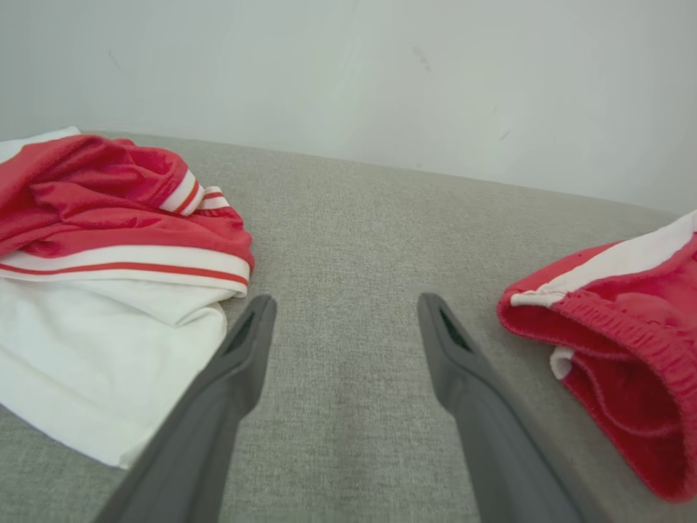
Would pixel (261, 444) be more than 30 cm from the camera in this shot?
Nope.

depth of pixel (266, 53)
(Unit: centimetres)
47.0 cm.

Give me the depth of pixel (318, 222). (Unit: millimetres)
252 mm.

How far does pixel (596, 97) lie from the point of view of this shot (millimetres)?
524 mm.

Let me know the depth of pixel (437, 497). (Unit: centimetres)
13.8 cm.

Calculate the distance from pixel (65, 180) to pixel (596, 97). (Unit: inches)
25.8 in.

